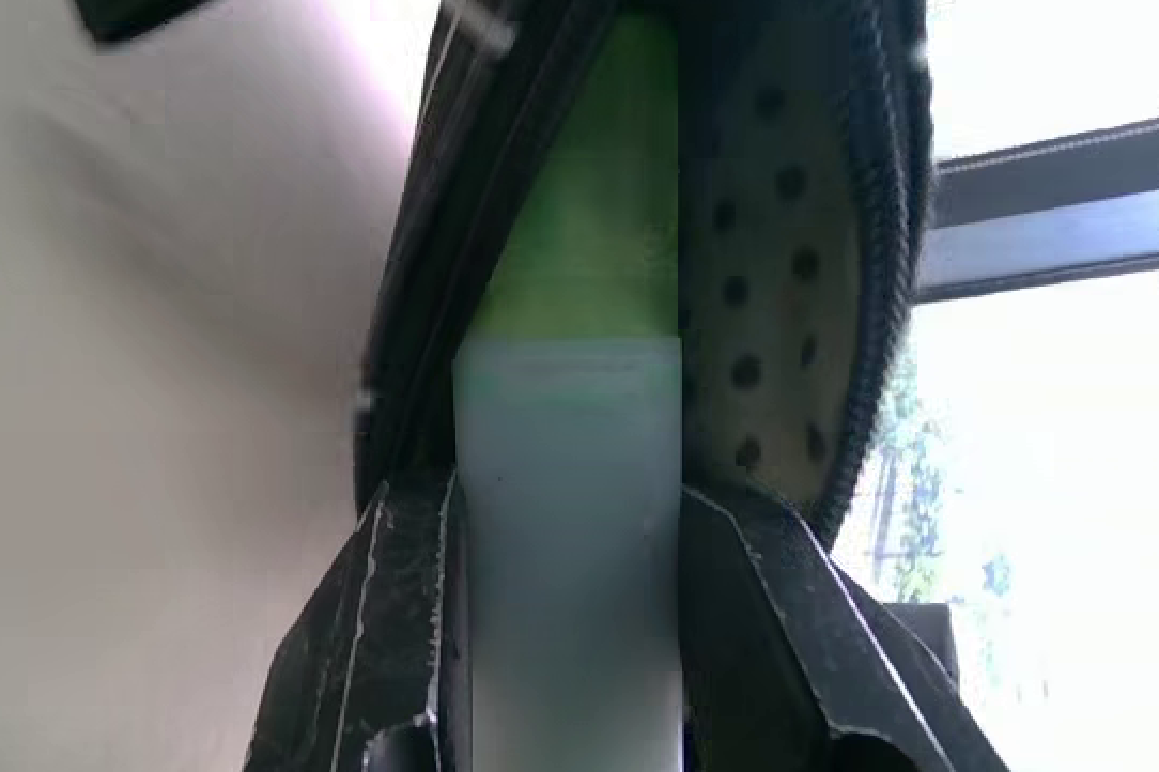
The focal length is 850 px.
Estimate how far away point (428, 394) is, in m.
0.089
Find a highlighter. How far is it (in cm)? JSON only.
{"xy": [576, 441], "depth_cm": 8.6}
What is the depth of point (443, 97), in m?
0.083
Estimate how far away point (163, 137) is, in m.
0.132
